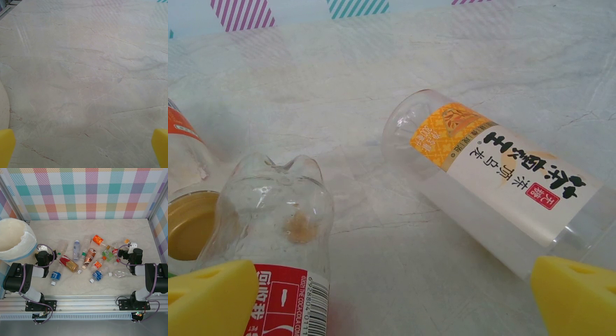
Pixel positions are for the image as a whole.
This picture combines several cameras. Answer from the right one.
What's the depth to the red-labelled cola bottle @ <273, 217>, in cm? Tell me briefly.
The estimated depth of the red-labelled cola bottle @ <273, 217> from the camera is 12.6 centimeters.
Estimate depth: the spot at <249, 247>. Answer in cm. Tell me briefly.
The spot at <249, 247> is at a depth of 11.4 centimeters.
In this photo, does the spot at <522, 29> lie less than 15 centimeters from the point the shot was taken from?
No
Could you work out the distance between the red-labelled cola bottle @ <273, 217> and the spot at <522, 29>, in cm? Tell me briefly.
Between the red-labelled cola bottle @ <273, 217> and the spot at <522, 29>, the distance is 32.6 centimeters.
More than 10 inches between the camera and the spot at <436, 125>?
No
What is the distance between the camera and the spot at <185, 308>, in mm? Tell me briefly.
The range from the camera to the spot at <185, 308> is 63 millimeters.
